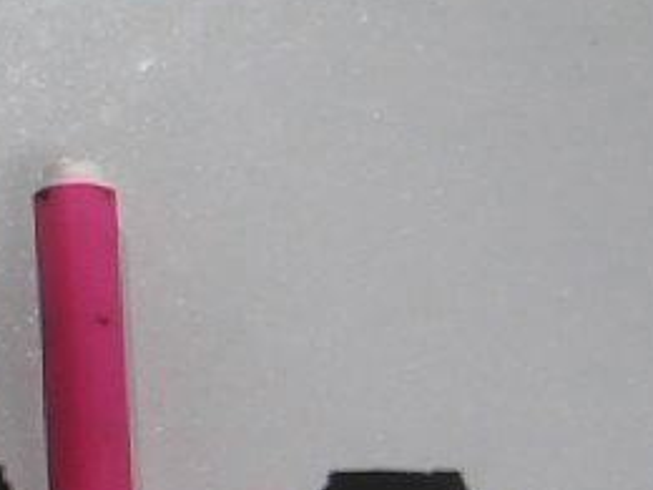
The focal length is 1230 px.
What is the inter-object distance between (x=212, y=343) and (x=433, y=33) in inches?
2.98

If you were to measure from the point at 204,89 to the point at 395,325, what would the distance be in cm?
5.9

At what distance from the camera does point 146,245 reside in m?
0.236

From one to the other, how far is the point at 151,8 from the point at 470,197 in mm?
73

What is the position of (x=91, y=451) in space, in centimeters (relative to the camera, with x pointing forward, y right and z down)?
(21.5, -4.1, 3.7)

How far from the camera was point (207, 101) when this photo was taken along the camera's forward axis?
0.796ft

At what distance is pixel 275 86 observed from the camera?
24.5cm

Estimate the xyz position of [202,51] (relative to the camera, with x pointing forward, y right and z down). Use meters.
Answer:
(0.244, -0.025, -0.038)

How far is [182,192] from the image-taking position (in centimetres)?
23.9

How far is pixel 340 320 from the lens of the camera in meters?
0.238

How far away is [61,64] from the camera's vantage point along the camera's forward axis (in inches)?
9.46

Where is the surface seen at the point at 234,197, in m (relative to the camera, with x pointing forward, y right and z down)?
(0.240, -0.018, -0.009)

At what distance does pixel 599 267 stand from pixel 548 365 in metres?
0.022

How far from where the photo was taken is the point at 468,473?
0.774 ft

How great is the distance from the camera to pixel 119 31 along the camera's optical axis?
243 millimetres

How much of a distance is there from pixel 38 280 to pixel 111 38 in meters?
0.051

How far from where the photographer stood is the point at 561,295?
24.4 cm

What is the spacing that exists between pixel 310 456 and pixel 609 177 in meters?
0.080
